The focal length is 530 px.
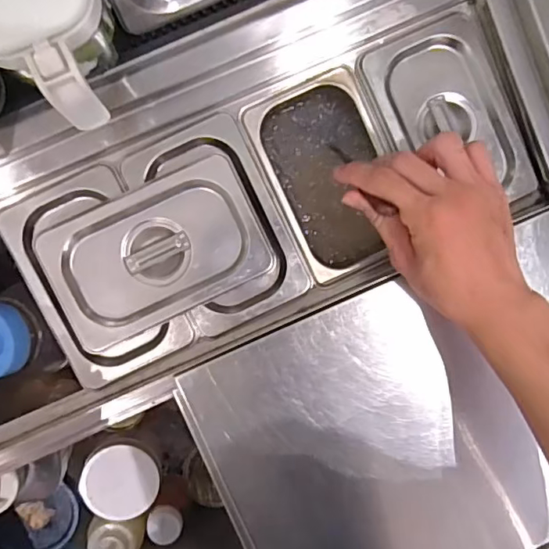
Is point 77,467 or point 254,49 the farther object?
point 77,467

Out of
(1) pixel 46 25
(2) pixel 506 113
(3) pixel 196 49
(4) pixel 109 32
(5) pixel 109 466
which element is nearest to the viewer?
(1) pixel 46 25

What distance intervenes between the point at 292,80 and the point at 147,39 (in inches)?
4.78

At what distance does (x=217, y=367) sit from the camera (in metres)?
0.43

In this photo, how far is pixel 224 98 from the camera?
442mm

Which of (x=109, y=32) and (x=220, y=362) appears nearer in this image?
(x=109, y=32)

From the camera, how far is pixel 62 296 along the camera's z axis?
1.400ft

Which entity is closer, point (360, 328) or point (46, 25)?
point (46, 25)

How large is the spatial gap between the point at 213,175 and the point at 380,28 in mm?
183

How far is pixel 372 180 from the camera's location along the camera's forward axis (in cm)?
38.4

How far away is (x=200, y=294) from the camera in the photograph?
1.476 feet

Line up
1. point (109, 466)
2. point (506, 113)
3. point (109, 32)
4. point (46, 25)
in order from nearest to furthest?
point (46, 25)
point (109, 32)
point (506, 113)
point (109, 466)

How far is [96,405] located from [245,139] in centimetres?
26.2

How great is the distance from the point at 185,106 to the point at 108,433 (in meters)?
0.41

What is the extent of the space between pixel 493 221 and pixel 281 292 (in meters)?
0.18

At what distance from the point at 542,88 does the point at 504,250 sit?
164 mm

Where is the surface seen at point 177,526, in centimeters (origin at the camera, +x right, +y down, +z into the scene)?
(-11.5, 29.8, 63.1)

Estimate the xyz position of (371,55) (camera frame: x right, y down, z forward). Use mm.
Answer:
(82, -184, 449)

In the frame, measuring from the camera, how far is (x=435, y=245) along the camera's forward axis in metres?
0.37

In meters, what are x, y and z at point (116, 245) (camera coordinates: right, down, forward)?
(-0.130, -0.024, 0.440)

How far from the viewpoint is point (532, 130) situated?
1.508 feet

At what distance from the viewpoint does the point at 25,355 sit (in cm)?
49.2

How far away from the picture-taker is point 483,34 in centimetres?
45.6
